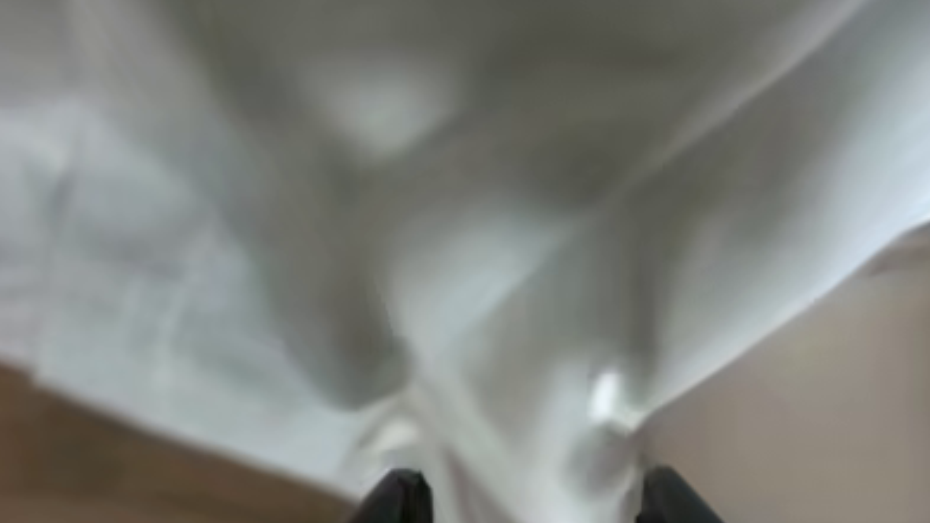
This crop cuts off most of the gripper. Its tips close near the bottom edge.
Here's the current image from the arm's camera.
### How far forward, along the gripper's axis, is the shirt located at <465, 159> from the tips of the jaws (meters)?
about 0.033 meters

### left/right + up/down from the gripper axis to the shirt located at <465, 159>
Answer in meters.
0.007 meters left / 0.033 meters up

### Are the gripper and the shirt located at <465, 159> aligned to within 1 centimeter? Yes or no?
no

